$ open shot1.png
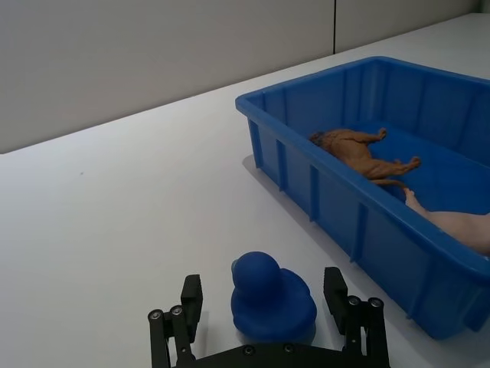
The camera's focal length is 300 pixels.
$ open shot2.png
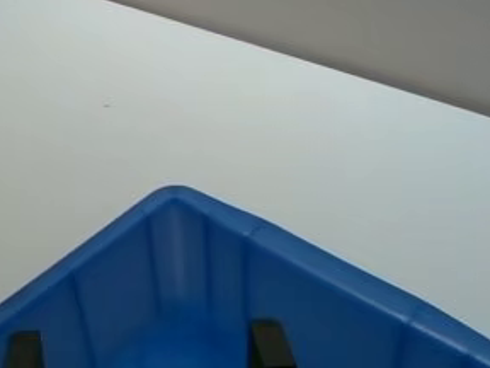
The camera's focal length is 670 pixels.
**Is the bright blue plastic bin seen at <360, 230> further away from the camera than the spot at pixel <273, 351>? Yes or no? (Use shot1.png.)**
Yes.

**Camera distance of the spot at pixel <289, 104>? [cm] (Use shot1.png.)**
Around 29.5 cm.

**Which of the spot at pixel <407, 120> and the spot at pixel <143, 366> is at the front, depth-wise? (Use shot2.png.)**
The spot at pixel <143, 366>.

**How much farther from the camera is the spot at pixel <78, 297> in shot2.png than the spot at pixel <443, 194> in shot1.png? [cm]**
5.1 cm.

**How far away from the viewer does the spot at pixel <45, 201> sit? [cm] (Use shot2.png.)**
Around 42.7 cm.

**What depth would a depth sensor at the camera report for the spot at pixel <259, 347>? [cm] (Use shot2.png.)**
Around 16.6 cm.

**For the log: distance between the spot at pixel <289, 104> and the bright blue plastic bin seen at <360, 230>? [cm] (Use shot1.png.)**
Around 16.0 cm.

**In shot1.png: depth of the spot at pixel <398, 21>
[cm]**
Around 65.5 cm.

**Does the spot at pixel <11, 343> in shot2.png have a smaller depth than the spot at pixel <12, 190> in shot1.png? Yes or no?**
Yes.

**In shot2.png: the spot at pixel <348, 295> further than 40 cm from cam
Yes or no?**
No.

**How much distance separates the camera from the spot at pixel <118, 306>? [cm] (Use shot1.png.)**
Around 19.7 cm.

